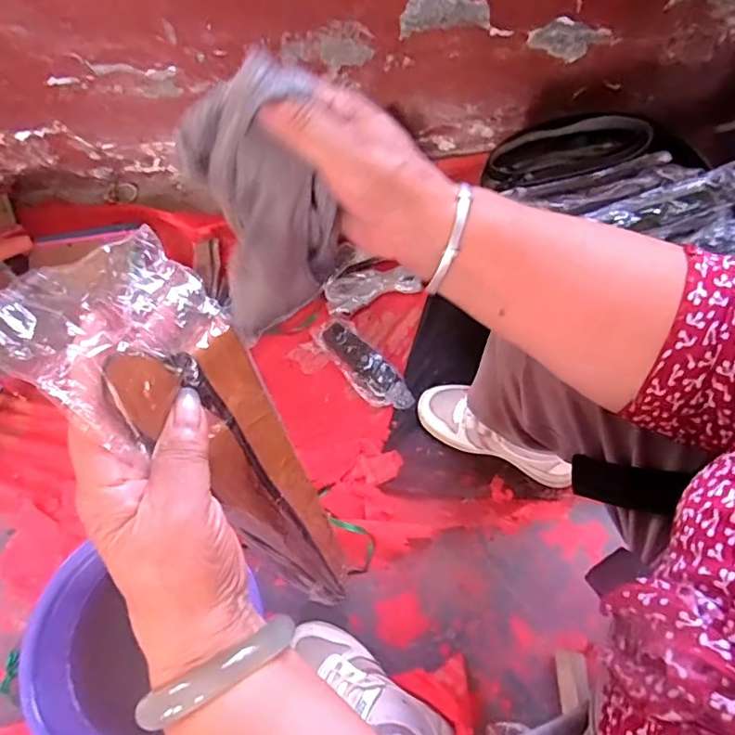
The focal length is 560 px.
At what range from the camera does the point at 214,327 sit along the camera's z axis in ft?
0.88

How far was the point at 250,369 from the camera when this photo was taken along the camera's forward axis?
11.33 inches

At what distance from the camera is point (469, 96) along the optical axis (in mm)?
977

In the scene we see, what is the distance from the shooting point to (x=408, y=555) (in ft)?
2.60

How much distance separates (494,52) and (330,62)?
0.868ft

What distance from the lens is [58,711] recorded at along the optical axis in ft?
2.16

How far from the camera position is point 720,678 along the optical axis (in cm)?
21.9

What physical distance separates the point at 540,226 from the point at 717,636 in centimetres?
21.3

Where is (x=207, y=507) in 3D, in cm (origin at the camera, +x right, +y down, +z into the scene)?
(-6.8, 5.9, 23.9)

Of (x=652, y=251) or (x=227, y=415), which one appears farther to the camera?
(x=652, y=251)

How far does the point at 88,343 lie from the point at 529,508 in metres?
0.70

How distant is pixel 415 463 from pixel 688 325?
563 mm

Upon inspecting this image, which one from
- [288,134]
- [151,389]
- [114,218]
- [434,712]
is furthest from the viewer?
[114,218]

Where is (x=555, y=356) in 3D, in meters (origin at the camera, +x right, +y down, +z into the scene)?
(0.116, -0.007, 0.347)

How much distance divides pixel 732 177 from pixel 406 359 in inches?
19.89

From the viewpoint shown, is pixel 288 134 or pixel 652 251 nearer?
pixel 288 134

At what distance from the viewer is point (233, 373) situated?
0.28m

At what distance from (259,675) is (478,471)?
2.044ft

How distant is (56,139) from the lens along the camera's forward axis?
104.7cm

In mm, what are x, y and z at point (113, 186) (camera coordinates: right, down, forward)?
(-522, -371, 1153)

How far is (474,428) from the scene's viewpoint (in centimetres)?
79.2

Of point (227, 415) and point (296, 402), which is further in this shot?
point (296, 402)

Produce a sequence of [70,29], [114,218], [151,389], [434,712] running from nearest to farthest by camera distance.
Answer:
[151,389] → [434,712] → [70,29] → [114,218]
